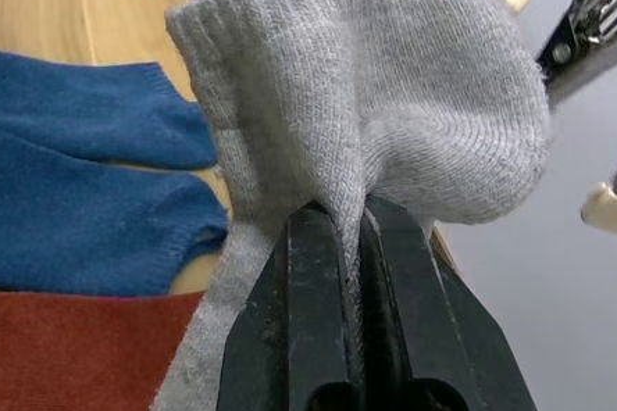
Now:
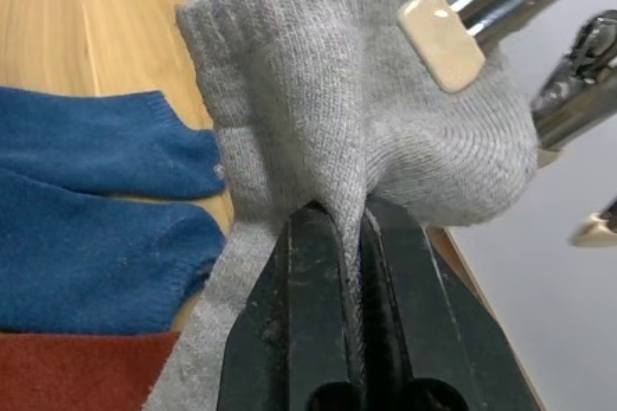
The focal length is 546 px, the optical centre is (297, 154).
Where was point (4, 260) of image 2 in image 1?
[3, 220]
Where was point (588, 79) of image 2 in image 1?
[590, 37]
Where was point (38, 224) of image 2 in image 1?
[36, 186]
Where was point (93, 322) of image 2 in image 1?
[92, 284]
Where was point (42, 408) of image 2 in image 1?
[42, 364]
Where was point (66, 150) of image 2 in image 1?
[63, 116]
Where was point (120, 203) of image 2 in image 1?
[117, 170]
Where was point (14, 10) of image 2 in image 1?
out of view
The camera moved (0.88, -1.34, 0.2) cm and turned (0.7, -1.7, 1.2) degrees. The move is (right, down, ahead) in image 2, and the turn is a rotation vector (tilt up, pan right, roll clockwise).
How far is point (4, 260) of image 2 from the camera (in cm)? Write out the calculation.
In image 1: (3, 220)
Lens distortion: small
With the camera's turn undone = (3, 220) rotated by (-0.7, 1.7, -1.2) degrees = (25, 232)
Parallax in y = 232 - 260 = -28 px
Pixels from centre = 232 - 154 = 78 px
Depth = (focal length * move down - pixels from centre * move ahead) / parallax = (546 * (-1.34) - 78 * 0.2) / (-28) = (-731.64 - 15.6) / (-28) = -747.24 / (-28) = 26.7 cm
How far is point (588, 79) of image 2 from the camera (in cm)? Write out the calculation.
In image 1: (590, 37)
Lens distortion: small
With the camera's turn undone = (590, 37) rotated by (-0.7, 1.7, -1.2) degrees = (608, 36)
Parallax in y = 36 - 79 = -43 px
Pixels from centre = 36 - 154 = -118 px
Depth = (focal length * move down - pixels from centre * move ahead) / parallax = (546 * (-1.34) - (-118) * 0.2) / (-43) = (-731.64 - (-23.6)) / (-43) = -708.04 / (-43) = 16.5 cm
